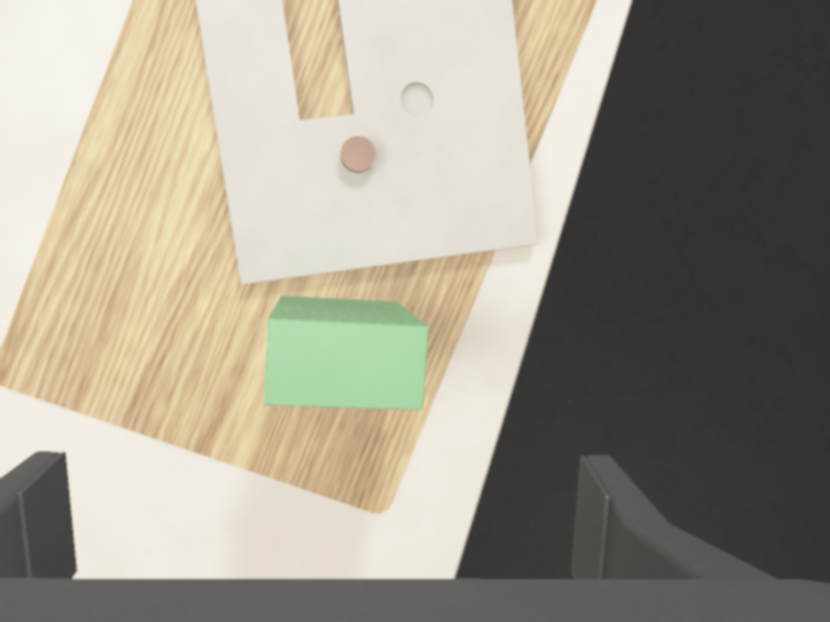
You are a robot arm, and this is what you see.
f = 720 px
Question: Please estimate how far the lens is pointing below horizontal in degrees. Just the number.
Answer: 80

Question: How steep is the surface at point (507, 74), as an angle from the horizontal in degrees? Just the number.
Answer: 0

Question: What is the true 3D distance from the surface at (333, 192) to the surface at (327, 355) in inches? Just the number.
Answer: 6

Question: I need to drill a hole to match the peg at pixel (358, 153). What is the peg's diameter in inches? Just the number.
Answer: 1

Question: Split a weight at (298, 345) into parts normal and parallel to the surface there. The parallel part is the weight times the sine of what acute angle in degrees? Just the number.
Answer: 0

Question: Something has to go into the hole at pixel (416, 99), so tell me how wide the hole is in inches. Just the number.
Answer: 1

